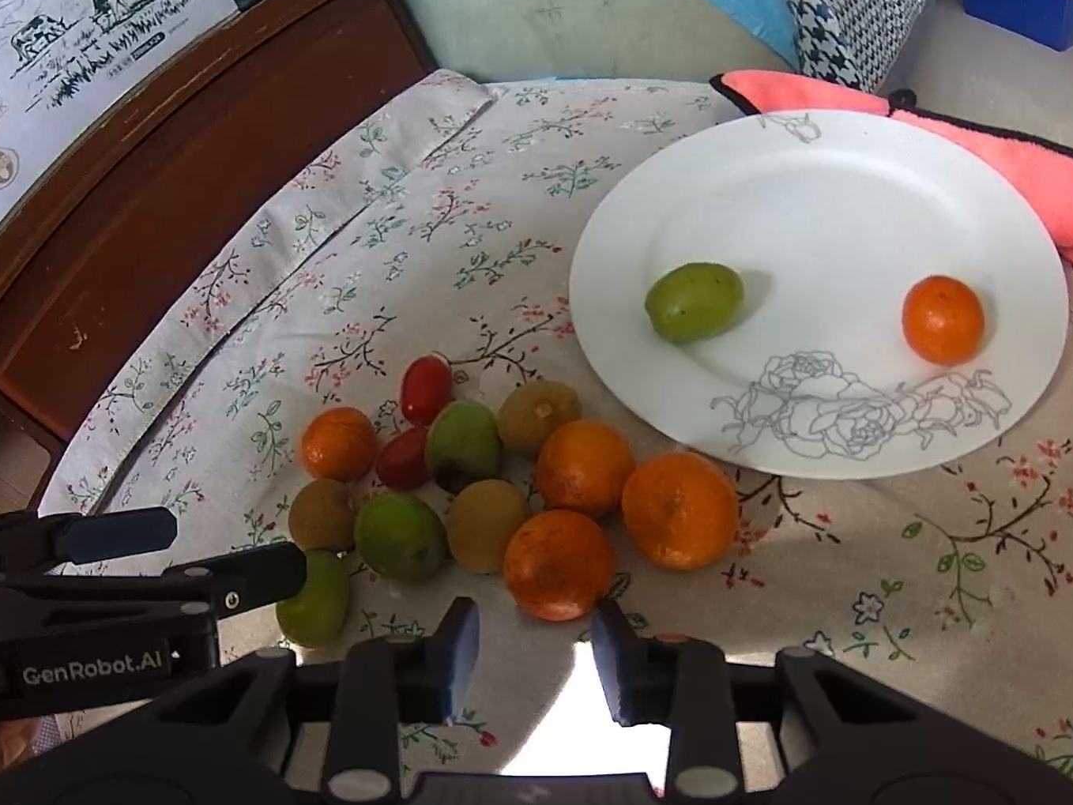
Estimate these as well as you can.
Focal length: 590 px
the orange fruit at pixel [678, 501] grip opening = 1.2 in.
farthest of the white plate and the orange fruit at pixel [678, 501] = The white plate.
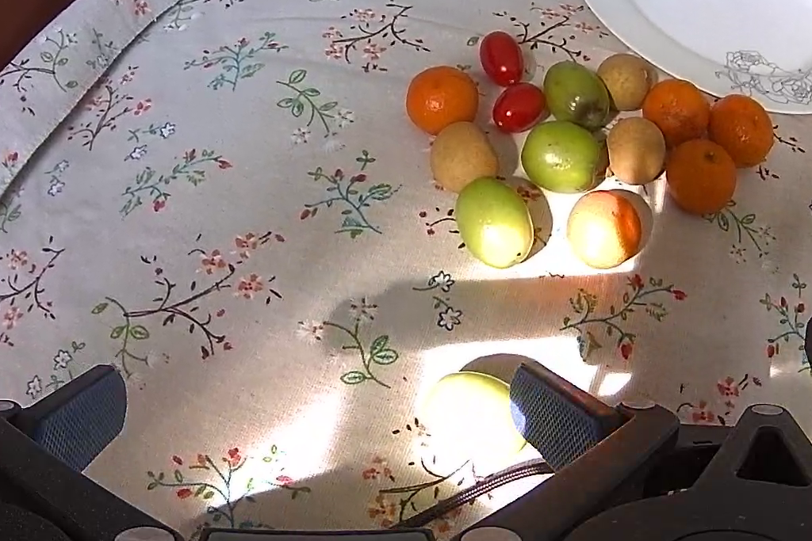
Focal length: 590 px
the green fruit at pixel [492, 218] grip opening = 1.0 in.
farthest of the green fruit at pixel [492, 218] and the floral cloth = The floral cloth.
